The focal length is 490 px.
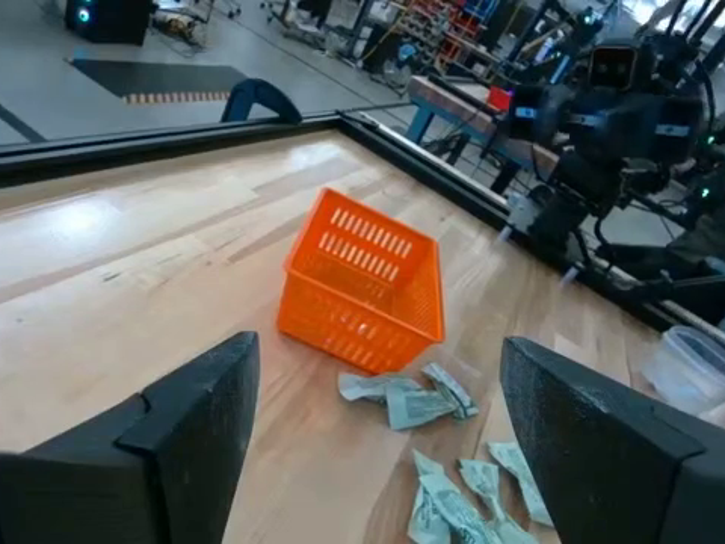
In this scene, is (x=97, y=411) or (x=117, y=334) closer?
(x=97, y=411)

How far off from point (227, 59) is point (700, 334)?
12.564 feet

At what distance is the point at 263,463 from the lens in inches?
9.77

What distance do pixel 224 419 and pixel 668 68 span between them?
2.089 feet

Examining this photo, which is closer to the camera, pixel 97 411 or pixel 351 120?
pixel 97 411

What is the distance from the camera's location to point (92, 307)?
27.8 cm

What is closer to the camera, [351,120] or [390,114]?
[351,120]

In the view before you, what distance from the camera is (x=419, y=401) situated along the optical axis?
0.322 m

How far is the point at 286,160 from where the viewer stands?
0.576 m

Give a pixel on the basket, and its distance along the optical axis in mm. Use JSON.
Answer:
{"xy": [367, 321], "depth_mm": 308}

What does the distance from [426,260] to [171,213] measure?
213 mm

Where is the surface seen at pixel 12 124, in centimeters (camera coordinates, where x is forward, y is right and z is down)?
(185.1, -137.2, -57.8)

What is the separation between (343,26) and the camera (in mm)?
4243

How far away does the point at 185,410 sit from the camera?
69 mm

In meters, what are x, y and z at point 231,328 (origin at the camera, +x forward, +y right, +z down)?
(0.316, -0.086, 0.037)

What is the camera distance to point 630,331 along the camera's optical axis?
0.636 meters

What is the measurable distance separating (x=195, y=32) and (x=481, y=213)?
376.8 cm

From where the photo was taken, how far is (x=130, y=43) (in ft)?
10.084
